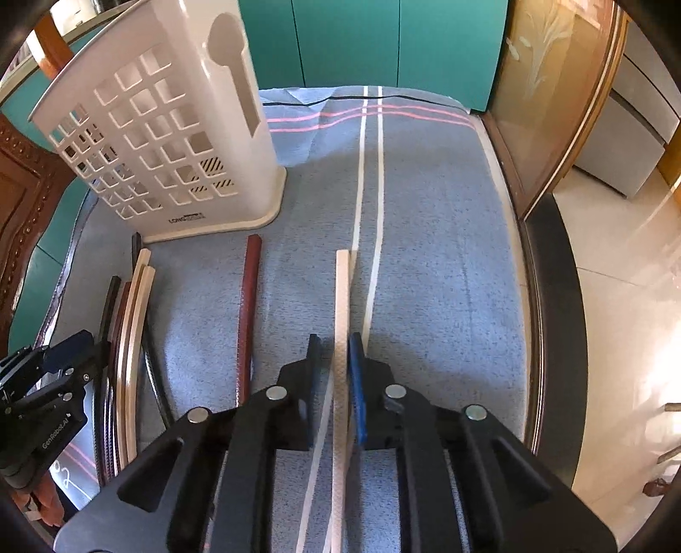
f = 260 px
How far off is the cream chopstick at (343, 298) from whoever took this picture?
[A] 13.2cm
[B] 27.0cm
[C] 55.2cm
[A]
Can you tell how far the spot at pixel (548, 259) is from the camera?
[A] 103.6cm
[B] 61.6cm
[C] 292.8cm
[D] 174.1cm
[B]
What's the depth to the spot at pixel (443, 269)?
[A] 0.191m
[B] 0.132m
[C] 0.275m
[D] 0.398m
[B]
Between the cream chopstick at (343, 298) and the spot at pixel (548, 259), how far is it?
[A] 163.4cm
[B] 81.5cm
[B]
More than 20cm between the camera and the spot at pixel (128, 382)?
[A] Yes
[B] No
[B]
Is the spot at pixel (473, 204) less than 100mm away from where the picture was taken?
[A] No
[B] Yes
[A]
